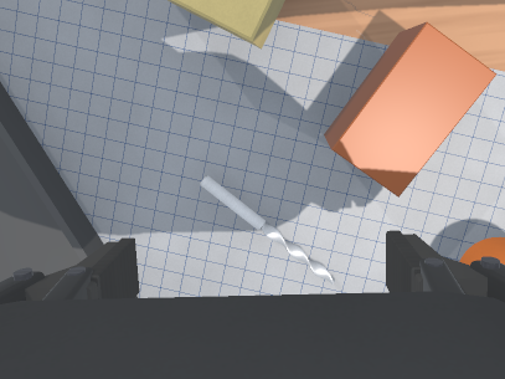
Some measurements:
The left-right offset of the block at (x=407, y=106) with respect to the end effector is 53 millimeters right.
The left-right offset of the point at (x=137, y=148) with respect to the end effector is 63 millimeters left.
The left-right offset of the point at (x=253, y=11) with respect to the end effector is 3 millimeters left.
The left-right offset of the point at (x=17, y=211) with respect to the end effector is 123 millimeters left.
Measured from the fingertips, the drill bit at (x=261, y=224) is 52 millimeters away.
Depth-wise, along the approach, the block at (x=407, y=106) lies in front of the fingers by 16 millimeters.
To aim directly at the block at (x=407, y=106), the end effector must shift, in its own camera frame, up.
